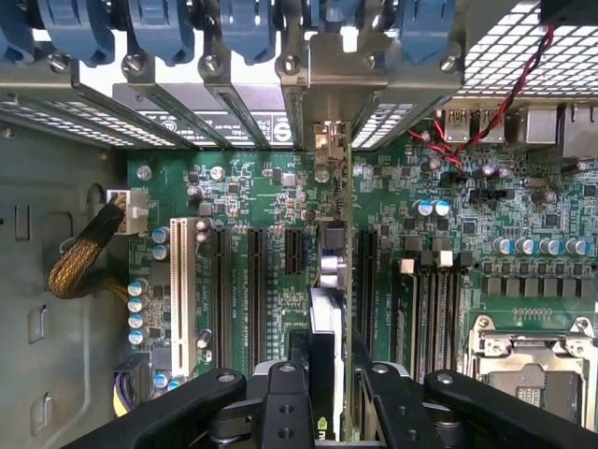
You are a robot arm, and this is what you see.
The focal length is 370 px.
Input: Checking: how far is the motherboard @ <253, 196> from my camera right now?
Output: 205 millimetres
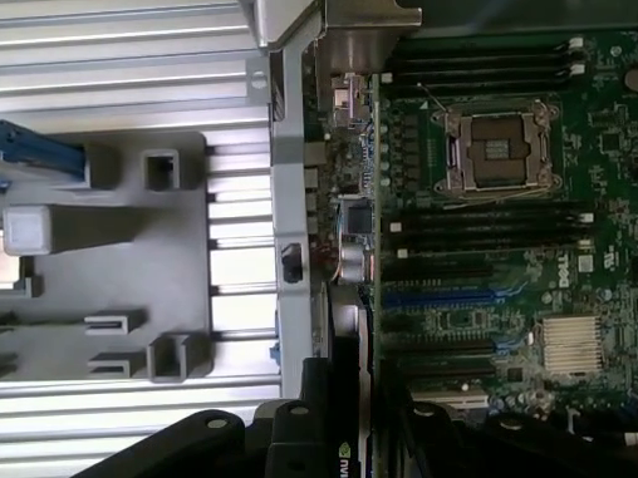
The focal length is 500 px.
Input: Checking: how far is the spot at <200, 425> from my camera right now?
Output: 107 millimetres
